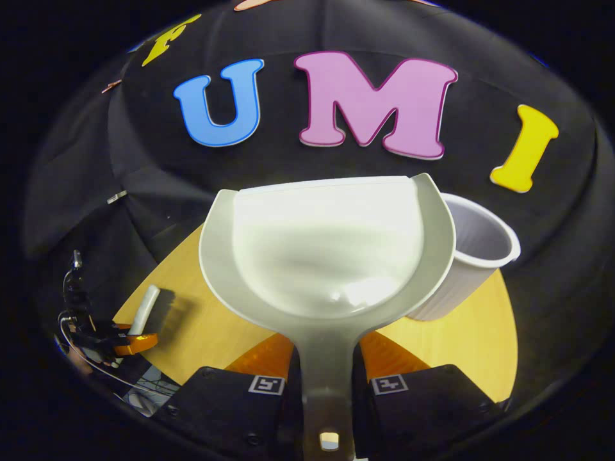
Is the surface at (467,315) more remote from the camera than the surface at (191,153)? -> No
In this picture, how far from the camera is the surface at (211,333), in centimetres? No need to be exact. Spell it out. -> Thirty-eight centimetres
Find the depth of the surface at (245,303). Report lengths in centimetres. No need to be exact. Spell it out. -> Twelve centimetres
Who is nearer to the camera, the surface at (352,373) or the surface at (233,239)? -> The surface at (352,373)
how far the surface at (233,239) from the surface at (211,333)
Report lengths in centimetres. No need to be exact. Spell it out. -> Thirty-seven centimetres
